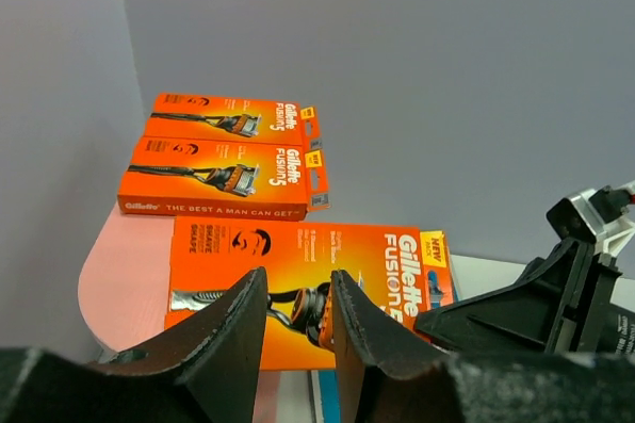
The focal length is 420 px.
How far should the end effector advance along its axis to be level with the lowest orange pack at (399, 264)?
86 millimetres.

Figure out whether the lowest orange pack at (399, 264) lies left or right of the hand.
Right.

